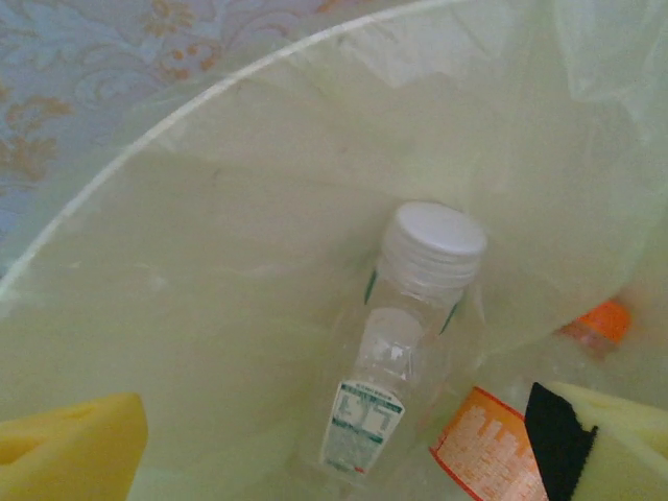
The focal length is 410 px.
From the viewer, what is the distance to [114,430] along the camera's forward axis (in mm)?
83

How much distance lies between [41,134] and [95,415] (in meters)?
0.278

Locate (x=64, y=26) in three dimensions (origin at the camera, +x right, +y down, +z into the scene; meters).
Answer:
(-0.172, -0.146, 0.265)

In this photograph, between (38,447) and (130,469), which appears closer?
(38,447)

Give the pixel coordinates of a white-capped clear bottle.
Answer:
(402, 346)

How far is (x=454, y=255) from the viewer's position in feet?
0.527

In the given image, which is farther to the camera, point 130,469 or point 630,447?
point 130,469

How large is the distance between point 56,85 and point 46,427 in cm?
28.1

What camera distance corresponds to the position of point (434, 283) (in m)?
0.167

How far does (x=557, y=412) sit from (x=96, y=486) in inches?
3.55

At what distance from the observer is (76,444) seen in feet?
0.235

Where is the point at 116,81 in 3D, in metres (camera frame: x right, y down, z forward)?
(-0.148, -0.118, 0.283)

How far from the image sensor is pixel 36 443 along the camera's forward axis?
7.0 cm

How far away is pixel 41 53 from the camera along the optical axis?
26.6 centimetres

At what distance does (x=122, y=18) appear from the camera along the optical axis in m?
0.272

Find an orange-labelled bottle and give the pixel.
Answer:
(491, 449)

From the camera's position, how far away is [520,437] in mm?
187

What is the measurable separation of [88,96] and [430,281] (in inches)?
10.46
